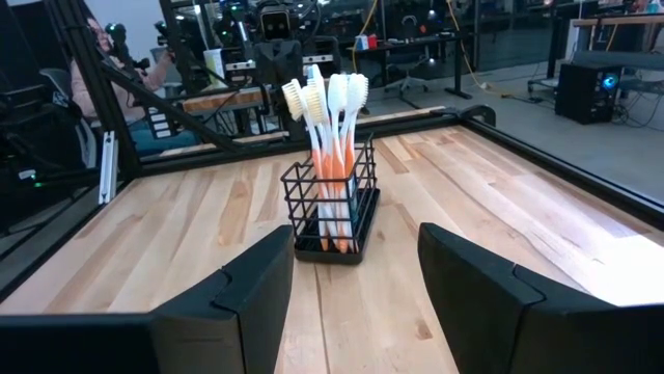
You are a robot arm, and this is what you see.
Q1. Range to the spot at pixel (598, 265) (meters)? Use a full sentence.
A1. From where the picture was taken, the spot at pixel (598, 265) is about 0.312m away.

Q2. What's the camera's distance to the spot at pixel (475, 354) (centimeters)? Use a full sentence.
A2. From where the picture was taken, the spot at pixel (475, 354) is about 7.4cm away.

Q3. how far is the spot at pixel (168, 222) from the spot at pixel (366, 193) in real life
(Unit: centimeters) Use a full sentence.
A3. The distance of the spot at pixel (366, 193) from the spot at pixel (168, 222) is about 30.5cm.

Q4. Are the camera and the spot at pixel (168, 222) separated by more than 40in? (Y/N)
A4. N

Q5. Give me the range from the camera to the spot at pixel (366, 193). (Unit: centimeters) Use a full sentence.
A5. Relative to the camera, the spot at pixel (366, 193) sits at a depth of 46.3cm.

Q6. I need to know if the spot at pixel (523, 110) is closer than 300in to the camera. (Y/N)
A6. Y

